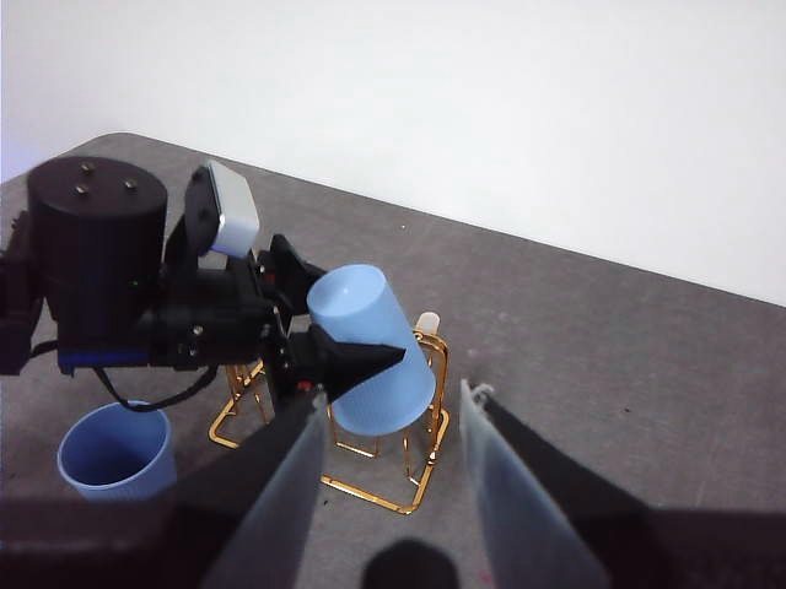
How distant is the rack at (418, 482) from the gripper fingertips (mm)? Approximately 438 millimeters
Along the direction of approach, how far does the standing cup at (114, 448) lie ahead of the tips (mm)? Approximately 288 millimeters
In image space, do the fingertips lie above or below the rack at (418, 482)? Above
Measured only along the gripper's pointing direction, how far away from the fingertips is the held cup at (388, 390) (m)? Approximately 0.220 meters
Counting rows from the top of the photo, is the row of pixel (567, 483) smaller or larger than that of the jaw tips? Larger
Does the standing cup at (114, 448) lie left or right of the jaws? Left
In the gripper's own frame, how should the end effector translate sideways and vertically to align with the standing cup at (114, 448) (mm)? Left by 250 millimeters, down by 230 millimeters
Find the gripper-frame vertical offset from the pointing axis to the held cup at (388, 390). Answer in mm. Down by 131 millimeters
